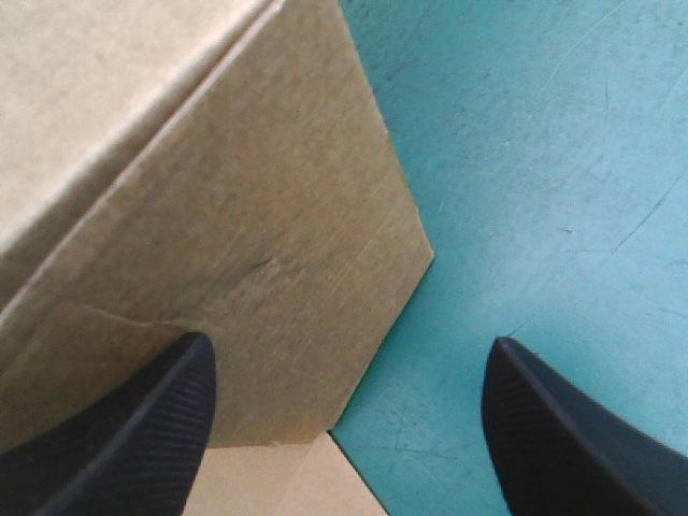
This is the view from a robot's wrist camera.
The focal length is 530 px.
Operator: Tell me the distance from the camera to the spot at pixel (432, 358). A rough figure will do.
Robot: Roughly 25 cm
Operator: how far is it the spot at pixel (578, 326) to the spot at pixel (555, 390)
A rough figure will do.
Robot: Roughly 15 cm
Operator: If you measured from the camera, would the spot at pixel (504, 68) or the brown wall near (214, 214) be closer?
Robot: The brown wall near (214, 214)
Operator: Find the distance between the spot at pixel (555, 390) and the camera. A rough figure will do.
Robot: Roughly 9 cm
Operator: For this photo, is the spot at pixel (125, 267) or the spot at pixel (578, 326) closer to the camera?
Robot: The spot at pixel (125, 267)
